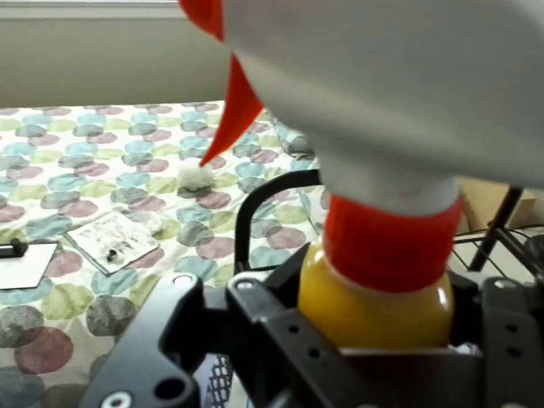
What distance is the spot at pixel (x=151, y=160) from the camera at? A rough figure will do. Answer in a sentence.
Answer: The depth at the spot at pixel (x=151, y=160) is 1.8 m.
What distance is the spot at pixel (x=127, y=70) from the camera at? A rough figure will do. Answer in a sentence.
Answer: The depth at the spot at pixel (x=127, y=70) is 2.7 m.
What distance is the spot at pixel (x=154, y=202) from the camera at? A rough figure will do. Answer in a sentence.
Answer: The depth at the spot at pixel (x=154, y=202) is 1.6 m.
What distance is the spot at pixel (x=256, y=382) from the camera at? A rough figure will do. Answer in a sentence.
Answer: The depth at the spot at pixel (x=256, y=382) is 0.1 m.
